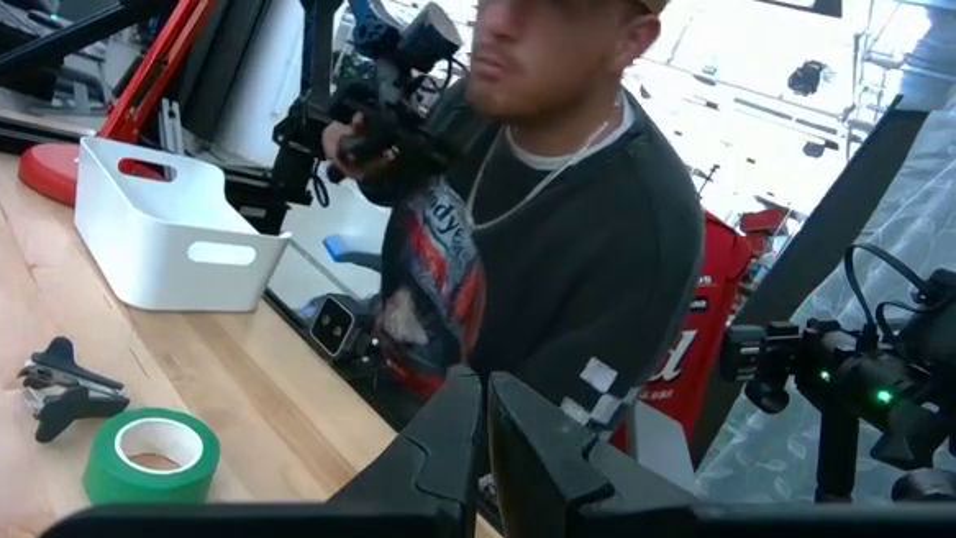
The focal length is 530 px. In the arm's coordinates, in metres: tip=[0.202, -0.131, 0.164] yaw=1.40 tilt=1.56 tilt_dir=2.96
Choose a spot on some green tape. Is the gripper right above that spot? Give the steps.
Green tape: pixel (148, 432)
Spot straight below the gripper: below the image
Gap right in the image: about -0.106 m
Gap up in the image: about 0.153 m
Image right, in the arm's axes = (cos(yaw), sin(yaw)) = (cos(1.40), sin(1.40)) = (0.170, 0.985)
Image up, in the arm's axes = (-sin(yaw), cos(yaw)) = (-0.985, 0.170)
Move = gap right * image right + gap up * image up = -0.106 * (0.170, 0.985) + 0.153 * (-0.985, 0.170) = (-0.169, -0.078) m
New position = tip + move = (0.202, -0.131) + (-0.169, -0.078) = (0.033, -0.209) m
Length of the move = sqrt((-0.169)^2 + (-0.078)^2) = 0.186 m
Lined up (within 0.02 m)? 0.186 >= 0.02, so no
